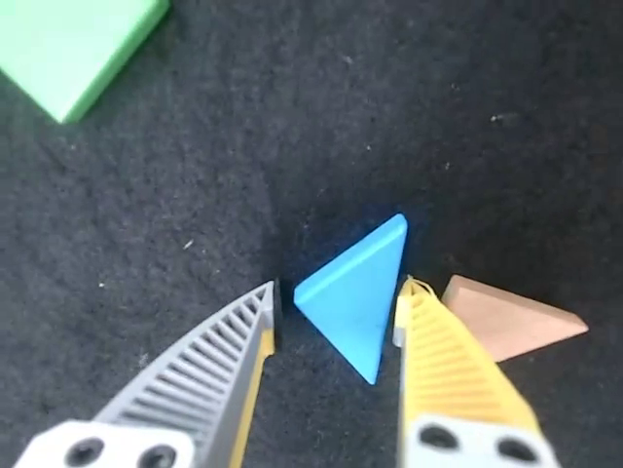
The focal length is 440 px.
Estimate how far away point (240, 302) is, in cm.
11.2
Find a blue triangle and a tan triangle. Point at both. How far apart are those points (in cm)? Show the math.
Blue triangle: pixel (355, 287), depth: about 11.2 cm
Tan triangle: pixel (511, 323), depth: about 11.2 cm
Difference across the image: about 4.0 cm
Depth difference = 11.2 - 11.2 = 0.0 cm
Distance = sqrt(difference across the image^2 + depth difference^2) = sqrt(4.0^2 + 0.0^2) = 4.0 cm
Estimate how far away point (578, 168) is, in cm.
10.4
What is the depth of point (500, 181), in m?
0.106
